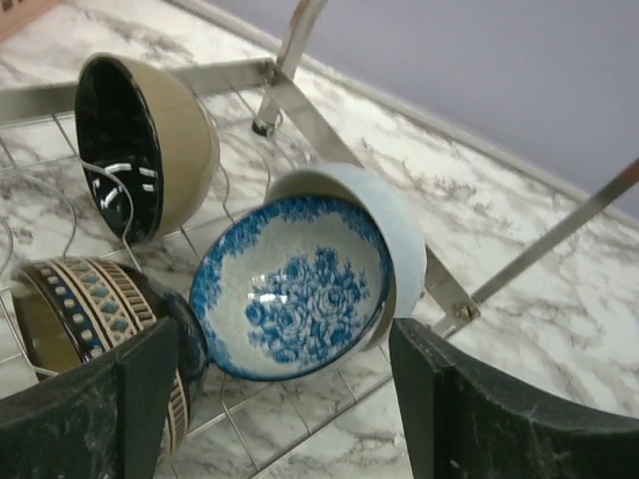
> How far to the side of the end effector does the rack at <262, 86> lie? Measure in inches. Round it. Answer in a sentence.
The lateral offset of the rack at <262, 86> from the gripper fingertips is 1 in left.
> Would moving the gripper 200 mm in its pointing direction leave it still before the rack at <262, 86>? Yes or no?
Yes
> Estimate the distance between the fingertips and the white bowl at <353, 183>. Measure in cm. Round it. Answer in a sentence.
Right now, the white bowl at <353, 183> is 12 cm from the gripper tips.
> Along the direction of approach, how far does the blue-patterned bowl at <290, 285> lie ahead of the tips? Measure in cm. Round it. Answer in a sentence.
The blue-patterned bowl at <290, 285> lies ahead of the gripper tips, along the gripper axis, by 10 cm.
